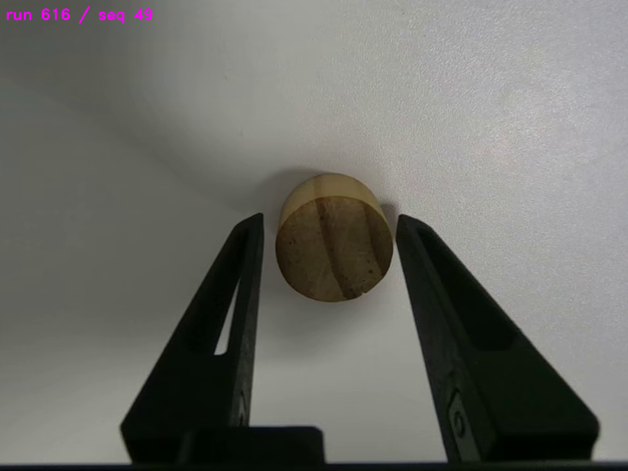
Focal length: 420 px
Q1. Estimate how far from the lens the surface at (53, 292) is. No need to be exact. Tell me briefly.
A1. The surface at (53, 292) sits 15 centimetres from the camera.

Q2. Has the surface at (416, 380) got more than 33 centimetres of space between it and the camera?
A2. No.

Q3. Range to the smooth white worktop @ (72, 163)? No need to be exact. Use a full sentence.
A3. The distance from the camera to the smooth white worktop @ (72, 163) is 13 centimetres.

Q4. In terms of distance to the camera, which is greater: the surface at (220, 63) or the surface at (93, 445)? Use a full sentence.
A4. Comparing the surface at (93, 445) and the surface at (220, 63), the more distant object is the surface at (93, 445).

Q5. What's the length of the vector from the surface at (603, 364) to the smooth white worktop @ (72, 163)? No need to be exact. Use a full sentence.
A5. Going straight from the surface at (603, 364) to the smooth white worktop @ (72, 163) covers 21 centimetres.

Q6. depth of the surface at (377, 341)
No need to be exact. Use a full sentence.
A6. The camera is separated from the surface at (377, 341) by 16 centimetres.

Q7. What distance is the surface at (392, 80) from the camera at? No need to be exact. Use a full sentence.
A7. The surface at (392, 80) appears at a camera distance of 12 centimetres.

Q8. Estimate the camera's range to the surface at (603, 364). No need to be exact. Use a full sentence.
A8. In this image, the depth of the surface at (603, 364) is roughly 17 centimetres.

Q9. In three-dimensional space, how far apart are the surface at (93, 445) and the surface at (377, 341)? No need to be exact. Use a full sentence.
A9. The segment joining the surface at (93, 445) and the surface at (377, 341) has a length of 15 centimetres.

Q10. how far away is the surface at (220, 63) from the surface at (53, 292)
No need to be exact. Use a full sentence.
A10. Going straight from the surface at (53, 292) to the surface at (220, 63) covers 11 centimetres.

